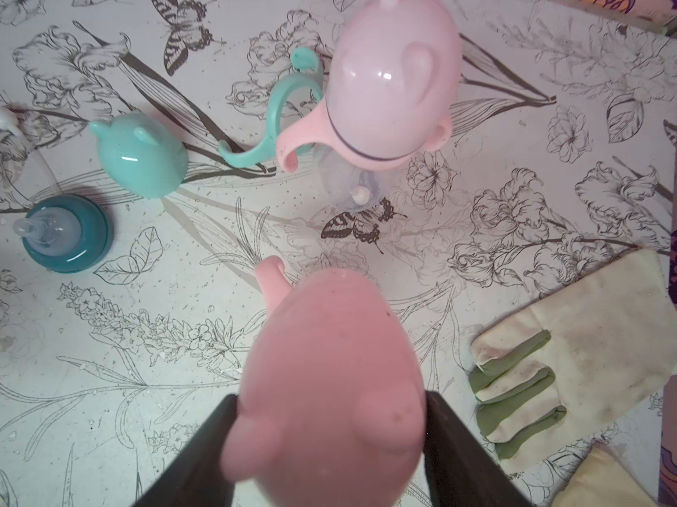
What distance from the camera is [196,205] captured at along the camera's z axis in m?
0.28

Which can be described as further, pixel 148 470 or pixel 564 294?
pixel 564 294

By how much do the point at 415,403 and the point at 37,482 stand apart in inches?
14.21

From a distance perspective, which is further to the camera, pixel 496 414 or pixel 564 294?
pixel 564 294

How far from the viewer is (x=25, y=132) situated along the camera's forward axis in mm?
268

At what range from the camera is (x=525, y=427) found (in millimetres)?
291

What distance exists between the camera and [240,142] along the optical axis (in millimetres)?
293

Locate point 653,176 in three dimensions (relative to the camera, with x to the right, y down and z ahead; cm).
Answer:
(37.6, -8.6, 35.0)

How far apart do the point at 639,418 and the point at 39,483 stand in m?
0.58

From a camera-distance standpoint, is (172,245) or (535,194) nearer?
(172,245)

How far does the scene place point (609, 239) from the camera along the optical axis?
1.098 ft

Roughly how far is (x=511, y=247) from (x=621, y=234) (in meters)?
0.14

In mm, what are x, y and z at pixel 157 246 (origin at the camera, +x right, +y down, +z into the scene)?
(-178, -7, 274)

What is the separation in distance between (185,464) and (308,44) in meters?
0.36

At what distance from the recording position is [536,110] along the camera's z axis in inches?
13.35

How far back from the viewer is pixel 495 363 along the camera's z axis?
0.931ft

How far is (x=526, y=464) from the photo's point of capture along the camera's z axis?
0.29m

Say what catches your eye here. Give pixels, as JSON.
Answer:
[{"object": "pink cap", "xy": [328, 373]}]
